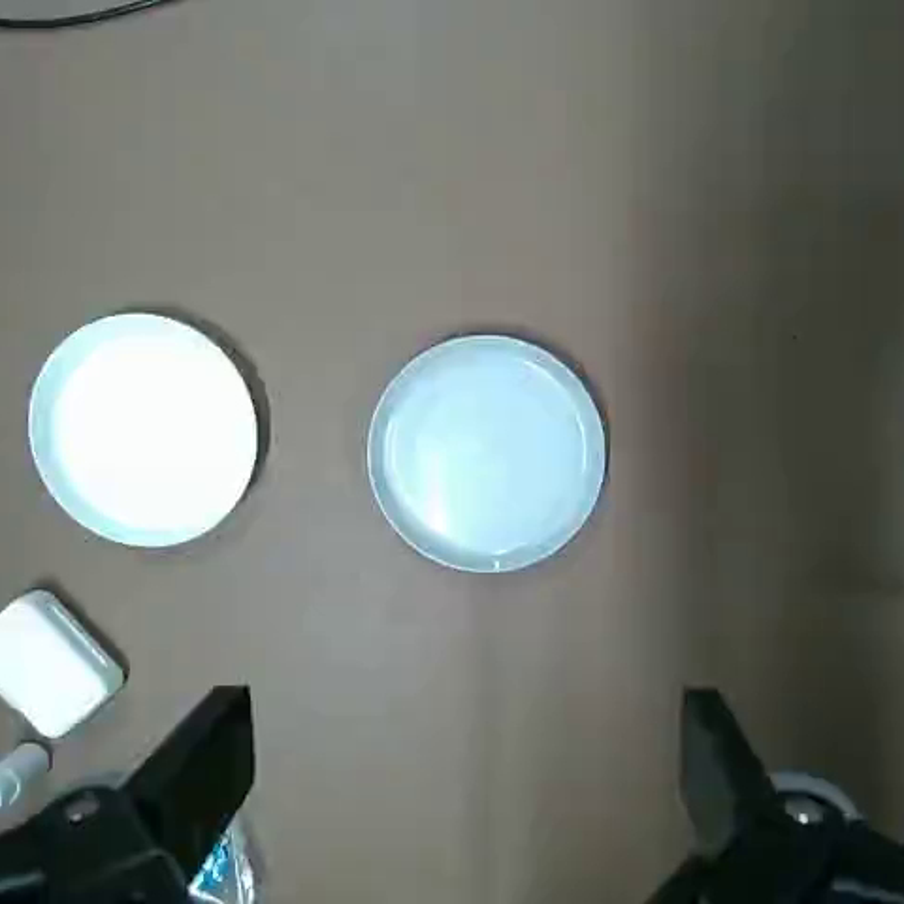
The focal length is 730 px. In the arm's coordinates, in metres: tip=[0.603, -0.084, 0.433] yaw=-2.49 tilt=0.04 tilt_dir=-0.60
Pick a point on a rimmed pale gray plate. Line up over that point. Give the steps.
Rimmed pale gray plate: at (484, 451)
Spot straight below the gripper: (514, 476)
Offset right in the picture ≈ -0.023 m
Offset up in the picture ≈ 0.020 m
Picture right, in the arm's axes = (cos(yaw), sin(yaw)) = (cos(-2.49), sin(-2.49)) = (-0.795, -0.606)
Picture up, in the arm's axes = (-sin(yaw), cos(yaw)) = (0.606, -0.795)
Move = offset right × picture right + offset up × picture up = -0.023 × (-0.795, -0.606) + 0.020 × (0.606, -0.795) = (0.030, -0.002) m
Goal = tip + move = (0.603, -0.084) + (0.030, -0.002) = (0.633, -0.086) m
Distance to move = √(0.030² + (-0.002)²) = 0.030 m
Lined up before moving (within 0.02 m)? 0.030 ≥ 0.02, so no
